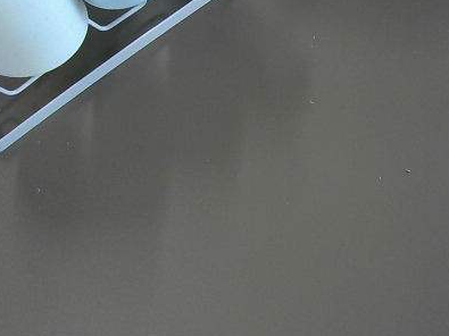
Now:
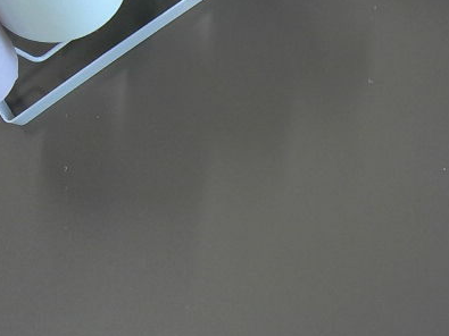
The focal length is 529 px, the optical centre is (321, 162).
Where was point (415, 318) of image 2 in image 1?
[358, 313]
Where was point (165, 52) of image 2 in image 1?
[128, 82]
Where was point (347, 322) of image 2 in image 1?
[297, 320]
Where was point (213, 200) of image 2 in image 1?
[173, 214]
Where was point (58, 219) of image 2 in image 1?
[32, 237]
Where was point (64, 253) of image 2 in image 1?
[38, 268]
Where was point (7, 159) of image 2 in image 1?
out of view
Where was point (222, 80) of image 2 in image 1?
[179, 105]
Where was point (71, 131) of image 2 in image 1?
[43, 156]
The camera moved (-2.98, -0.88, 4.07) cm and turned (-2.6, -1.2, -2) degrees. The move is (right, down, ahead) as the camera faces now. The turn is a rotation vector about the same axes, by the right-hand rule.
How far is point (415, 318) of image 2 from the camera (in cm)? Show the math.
In image 1: (358, 313)
Lens distortion: small
Corrected for the turn = (358, 313) rotated by (2.6, 1.2, 2) degrees = (364, 289)
Parallax in x = 364 - 415 = -51 px
Pixels from centre = 364 - 321 = 43 px
Depth = (focal length · move right - pixels from centre · move ahead) / parallax = (529 · (-2.98) - 43 · 4.07) / (-51) = (-1576.42 - 175.01) / (-51) = -1751.43 / (-51) = 34.3 cm
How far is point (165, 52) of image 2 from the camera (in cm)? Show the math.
In image 1: (128, 82)
Lens distortion: small
Corrected for the turn = (128, 82) rotated by (2.6, 1.2, 2) degrees = (142, 51)
Parallax in x = 142 - 165 = -23 px
Pixels from centre = 142 - 321 = -179 px
Depth = (focal length · move right - pixels from centre · move ahead) / parallax = (529 · (-2.98) - (-179) · 4.07) / (-23) = (-1576.42 - (-728.53)) / (-23) = -847.89 / (-23) = 36.9 cm
